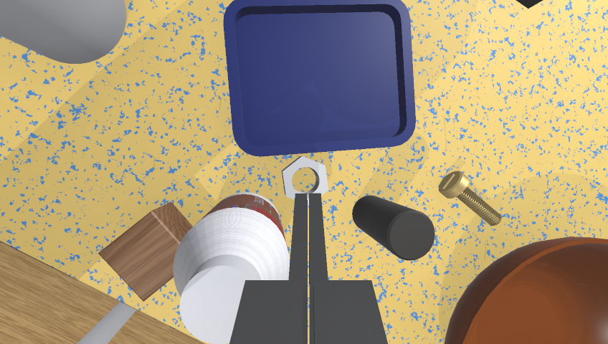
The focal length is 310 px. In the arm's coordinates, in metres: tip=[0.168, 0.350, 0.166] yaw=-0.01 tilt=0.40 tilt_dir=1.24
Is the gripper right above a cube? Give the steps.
Cube: at (148, 250)
Going straight down, the gripper lands at: (292, 192)
Offset right in the picture ≈ -0.093 m
Offset up in the picture ≈ -0.032 m
Picture right, in the arm's axes = (cos(yaw), sin(yaw)) = (cos(-0.01), sin(-0.01)) = (1.000, -0.010)
Picture up, in the arm's axes = (-sin(yaw), cos(yaw)) = (0.010, 1.000)
Move = offset right × picture right + offset up × picture up = -0.093 × (1.000, -0.010) + (-0.032) × (0.010, 1.000) = (-0.093, -0.031) m
Target = tip + move = (0.168, 0.350) + (-0.093, -0.031) = (0.075, 0.319) m
Distance to move = √((-0.093)² + (-0.031)²) = 0.098 m
Lined up (within 0.02 m)? 0.098 ≥ 0.02, so no
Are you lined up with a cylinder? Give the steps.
Cylinder: at (395, 226)
Going straight down, the gripper lands at: (292, 192)
Offset right in the picture ≈ 0.054 m
Offset up in the picture ≈ -0.014 m
Picture right, in the arm's axes = (cos(yaw), sin(yaw)) = (cos(-0.01), sin(-0.01)) = (1.000, -0.010)
Picture up, in the arm's axes = (-sin(yaw), cos(yaw)) = (0.010, 1.000)
Move = offset right × picture right + offset up × picture up = 0.054 × (1.000, -0.010) + (-0.014) × (0.010, 1.000) = (0.054, -0.015) m
Target = tip + move = (0.168, 0.350) + (0.054, -0.015) = (0.222, 0.335) m
Distance to move = √(0.054² + (-0.015)²) = 0.056 m
Lined up (within 0.02 m)? 0.056 ≥ 0.02, so no
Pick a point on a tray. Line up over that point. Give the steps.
Tray: at (319, 75)
Going straight down, the gripper lands at: (292, 192)
Offset right in the picture ≈ 0.023 m
Offset up in the picture ≈ 0.089 m
Picture right, in the arm's axes = (cos(yaw), sin(yaw)) = (cos(-0.01), sin(-0.01)) = (1.000, -0.010)
Picture up, in the arm's axes = (-sin(yaw), cos(yaw)) = (0.010, 1.000)
Move = offset right × picture right + offset up × picture up = 0.023 × (1.000, -0.010) + 0.089 × (0.010, 1.000) = (0.024, 0.089) m
Target = tip + move = (0.168, 0.350) + (0.024, 0.089) = (0.192, 0.439) m
Distance to move = √(0.024² + 0.089²) = 0.092 m
Lined up before the move (within 0.02 m)? 0.092 ≥ 0.02, so no
